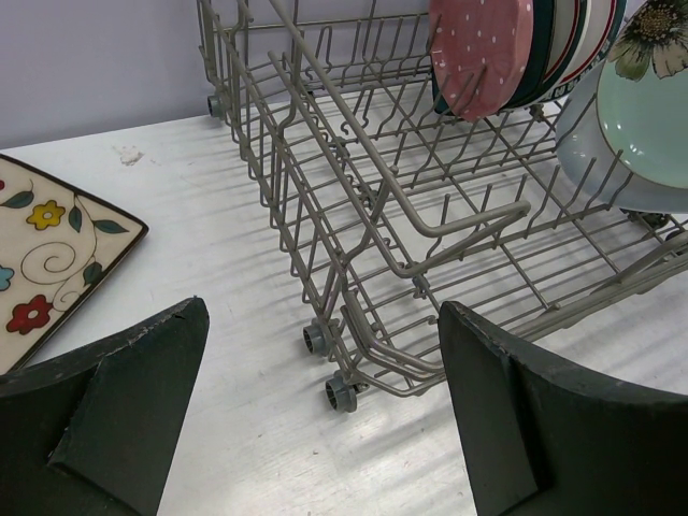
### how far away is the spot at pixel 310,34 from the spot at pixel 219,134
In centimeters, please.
Between the spot at pixel 219,134 and the spot at pixel 310,34, the distance is 17.3cm.

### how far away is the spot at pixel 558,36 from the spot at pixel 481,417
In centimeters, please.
Between the spot at pixel 481,417 and the spot at pixel 558,36, the distance is 48.1cm.

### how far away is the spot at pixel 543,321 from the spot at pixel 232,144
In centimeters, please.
Between the spot at pixel 232,144 and the spot at pixel 543,321, the distance is 41.2cm.

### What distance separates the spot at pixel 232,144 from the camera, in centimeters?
From the viewpoint of this photo, the spot at pixel 232,144 is 52.6cm away.

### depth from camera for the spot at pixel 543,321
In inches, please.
Along the camera's viewing axis, the spot at pixel 543,321 is 10.4in out.

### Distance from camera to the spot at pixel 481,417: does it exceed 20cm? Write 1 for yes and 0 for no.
0

